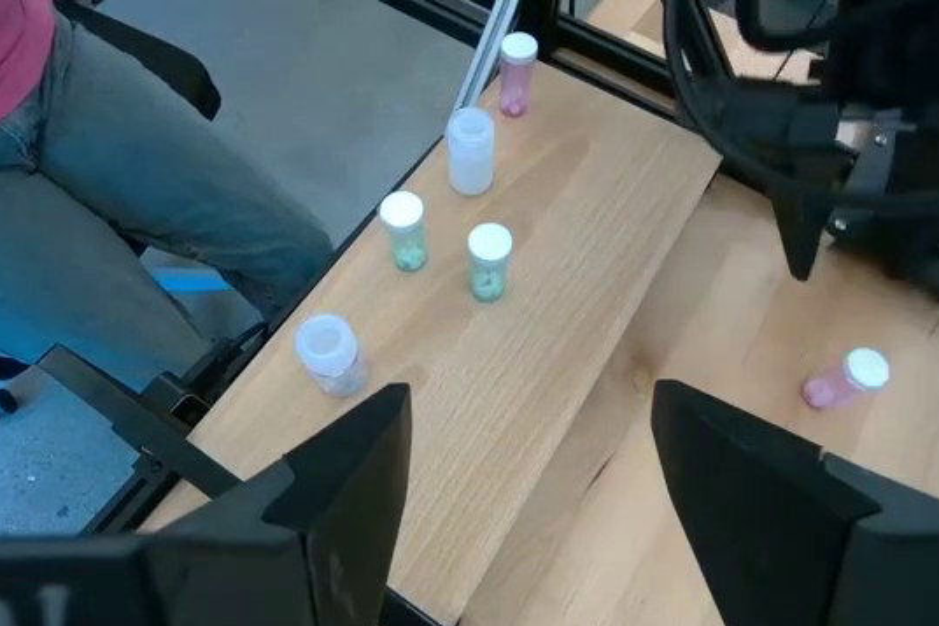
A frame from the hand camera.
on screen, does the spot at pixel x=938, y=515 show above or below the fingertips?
below
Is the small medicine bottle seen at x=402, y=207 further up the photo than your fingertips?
yes
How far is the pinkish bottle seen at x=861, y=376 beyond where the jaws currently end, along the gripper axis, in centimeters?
22.7
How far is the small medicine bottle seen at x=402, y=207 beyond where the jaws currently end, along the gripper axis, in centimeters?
25.2
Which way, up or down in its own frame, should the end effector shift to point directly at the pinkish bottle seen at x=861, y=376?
down
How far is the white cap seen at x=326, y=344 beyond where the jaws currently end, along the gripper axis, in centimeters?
18.7
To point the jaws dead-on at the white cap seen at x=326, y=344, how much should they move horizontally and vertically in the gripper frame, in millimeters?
103 left and 69 down
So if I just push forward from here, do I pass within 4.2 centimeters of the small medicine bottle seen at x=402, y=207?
no
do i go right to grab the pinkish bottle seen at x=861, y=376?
yes
